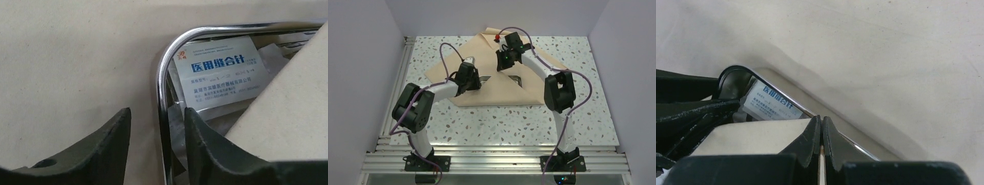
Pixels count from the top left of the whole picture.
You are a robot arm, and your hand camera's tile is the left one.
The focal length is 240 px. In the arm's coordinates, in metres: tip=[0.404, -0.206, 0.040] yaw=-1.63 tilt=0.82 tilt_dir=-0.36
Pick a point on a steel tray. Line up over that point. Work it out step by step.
Steel tray: at (163, 75)
Spot straight below the gripper: (154, 108)
Error right in the image ≈ 0.006 m
Error up in the image ≈ 0.021 m
Image right, in the arm's axes = (cos(yaw), sin(yaw)) = (cos(-1.63), sin(-1.63)) = (-0.059, -0.998)
Image up, in the arm's axes = (-sin(yaw), cos(yaw)) = (0.998, -0.059)
Move = error right × image right + error up × image up = 0.006 × (-0.059, -0.998) + 0.021 × (0.998, -0.059) = (0.021, -0.007) m
Goal = tip + move = (0.404, -0.206) + (0.021, -0.007) = (0.425, -0.213) m
Length of the move = √(0.021² + (-0.007)²) = 0.022 m
Already lined up (within 0.02 m)? 0.022 ≥ 0.02, so no
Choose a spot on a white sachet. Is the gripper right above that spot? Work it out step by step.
White sachet: at (220, 72)
Spot straight below the gripper: (154, 108)
Error right in the image ≈ 0.044 m
Error up in the image ≈ 0.023 m
Image right, in the arm's axes = (cos(yaw), sin(yaw)) = (cos(-1.63), sin(-1.63)) = (-0.059, -0.998)
Image up, in the arm's axes = (-sin(yaw), cos(yaw)) = (0.998, -0.059)
Move = error right × image right + error up × image up = 0.044 × (-0.059, -0.998) + 0.023 × (0.998, -0.059) = (0.020, -0.045) m
Goal = tip + move = (0.404, -0.206) + (0.020, -0.045) = (0.424, -0.251) m
Length of the move = √(0.020² + (-0.045)²) = 0.049 m
Lined up (within 0.02 m)? 0.049 ≥ 0.02, so no
